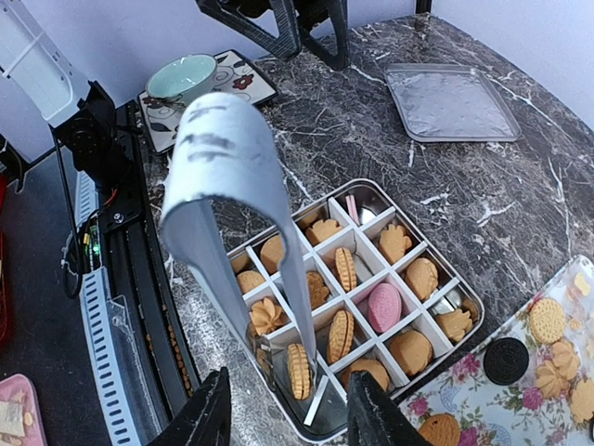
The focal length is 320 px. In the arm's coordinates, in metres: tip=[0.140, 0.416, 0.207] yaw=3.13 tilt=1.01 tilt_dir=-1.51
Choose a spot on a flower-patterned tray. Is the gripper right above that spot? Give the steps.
Flower-patterned tray: at (504, 415)
Going straight down, the gripper lands at: (312, 394)
Error right in the picture ~ 0.180 m
Error up in the picture ~ -0.046 m
Picture right, in the arm's axes = (cos(yaw), sin(yaw)) = (cos(3.13), sin(3.13)) = (-1.000, 0.012)
Picture up, in the arm's axes = (-sin(yaw), cos(yaw)) = (-0.012, -1.000)
Move = error right * picture right + error up * picture up = 0.180 * (-1.000, 0.012) + (-0.046) * (-0.012, -1.000) = (-0.179, 0.048) m
Goal = tip + move = (0.140, 0.416) + (-0.179, 0.048) = (-0.039, 0.464) m
Length of the move = sqrt((-0.179)**2 + 0.048**2) = 0.185 m
Lined up (within 0.02 m)? 0.185 >= 0.02, so no
